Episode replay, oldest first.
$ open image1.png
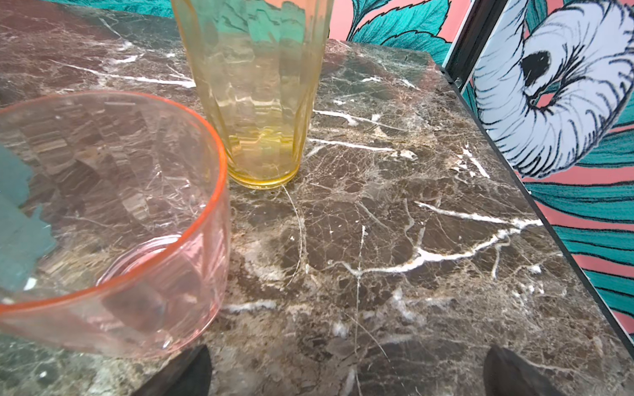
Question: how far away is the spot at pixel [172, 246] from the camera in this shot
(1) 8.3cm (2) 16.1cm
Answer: (1) 8.3cm

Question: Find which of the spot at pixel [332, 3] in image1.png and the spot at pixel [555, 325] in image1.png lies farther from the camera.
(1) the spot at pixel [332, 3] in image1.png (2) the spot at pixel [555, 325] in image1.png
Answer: (2) the spot at pixel [555, 325] in image1.png

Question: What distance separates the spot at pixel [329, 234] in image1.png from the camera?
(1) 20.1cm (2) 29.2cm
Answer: (1) 20.1cm

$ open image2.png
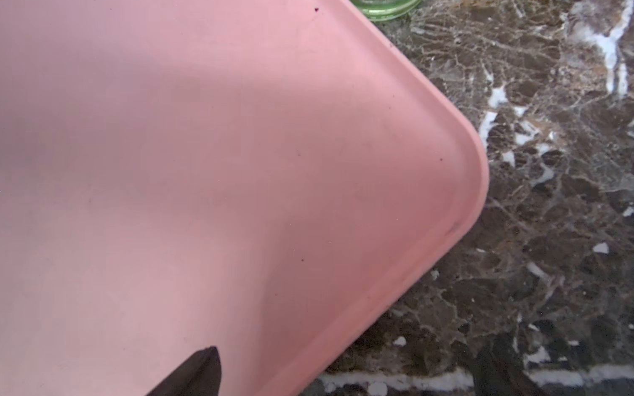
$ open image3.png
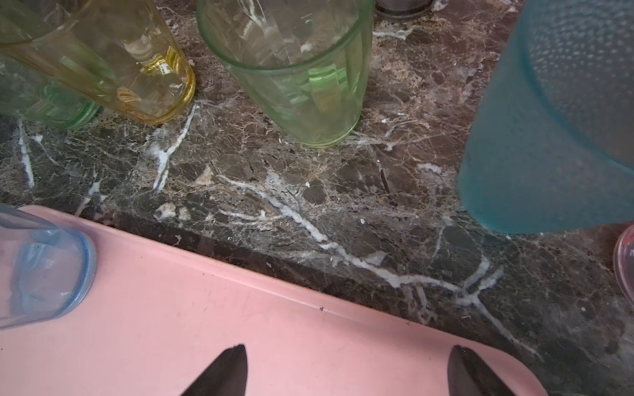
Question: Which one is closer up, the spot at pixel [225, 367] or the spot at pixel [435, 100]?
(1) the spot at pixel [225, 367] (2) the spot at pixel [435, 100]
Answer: (1) the spot at pixel [225, 367]

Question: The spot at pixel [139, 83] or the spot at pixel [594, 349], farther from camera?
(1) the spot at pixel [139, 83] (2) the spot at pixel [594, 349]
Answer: (1) the spot at pixel [139, 83]

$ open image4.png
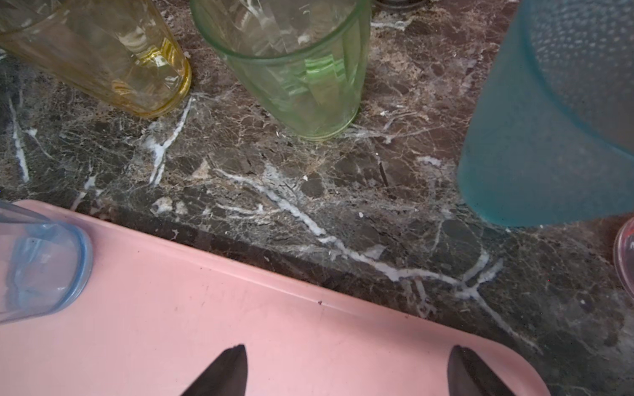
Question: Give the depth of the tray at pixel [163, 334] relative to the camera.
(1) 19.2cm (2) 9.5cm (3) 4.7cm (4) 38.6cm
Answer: (1) 19.2cm

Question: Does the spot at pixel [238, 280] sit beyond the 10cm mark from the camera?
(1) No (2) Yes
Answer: (2) Yes

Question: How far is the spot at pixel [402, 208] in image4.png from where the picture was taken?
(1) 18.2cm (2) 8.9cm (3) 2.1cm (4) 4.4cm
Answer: (1) 18.2cm

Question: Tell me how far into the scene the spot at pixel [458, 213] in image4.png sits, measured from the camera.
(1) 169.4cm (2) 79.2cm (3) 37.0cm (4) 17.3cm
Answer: (4) 17.3cm

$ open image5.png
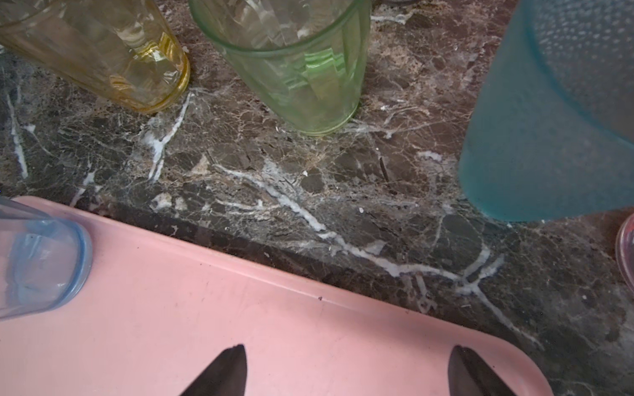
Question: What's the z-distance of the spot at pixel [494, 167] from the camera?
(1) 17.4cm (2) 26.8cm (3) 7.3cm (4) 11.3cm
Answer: (4) 11.3cm

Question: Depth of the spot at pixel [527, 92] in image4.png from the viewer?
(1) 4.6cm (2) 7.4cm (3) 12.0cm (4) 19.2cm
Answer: (2) 7.4cm

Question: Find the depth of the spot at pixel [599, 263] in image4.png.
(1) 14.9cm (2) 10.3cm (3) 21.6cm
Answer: (1) 14.9cm

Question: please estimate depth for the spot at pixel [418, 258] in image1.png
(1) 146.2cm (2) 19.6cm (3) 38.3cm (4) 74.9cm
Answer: (2) 19.6cm

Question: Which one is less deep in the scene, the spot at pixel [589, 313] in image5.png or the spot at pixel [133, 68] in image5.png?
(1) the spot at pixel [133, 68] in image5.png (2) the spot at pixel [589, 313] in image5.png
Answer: (2) the spot at pixel [589, 313] in image5.png

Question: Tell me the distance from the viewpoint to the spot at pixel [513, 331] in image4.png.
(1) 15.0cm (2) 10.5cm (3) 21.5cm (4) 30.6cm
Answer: (1) 15.0cm

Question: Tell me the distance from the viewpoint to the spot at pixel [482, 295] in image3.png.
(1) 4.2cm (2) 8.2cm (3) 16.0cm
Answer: (3) 16.0cm

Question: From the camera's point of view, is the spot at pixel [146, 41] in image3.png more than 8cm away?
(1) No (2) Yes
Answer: (2) Yes

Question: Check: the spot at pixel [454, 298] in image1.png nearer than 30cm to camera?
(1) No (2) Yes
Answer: (2) Yes

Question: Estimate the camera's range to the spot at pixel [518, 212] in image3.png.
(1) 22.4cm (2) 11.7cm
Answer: (2) 11.7cm

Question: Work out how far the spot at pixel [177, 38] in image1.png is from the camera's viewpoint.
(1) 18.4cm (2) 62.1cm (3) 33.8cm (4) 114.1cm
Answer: (3) 33.8cm

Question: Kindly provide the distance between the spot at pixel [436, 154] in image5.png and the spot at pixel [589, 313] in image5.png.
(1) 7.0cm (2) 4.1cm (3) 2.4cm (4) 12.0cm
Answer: (4) 12.0cm

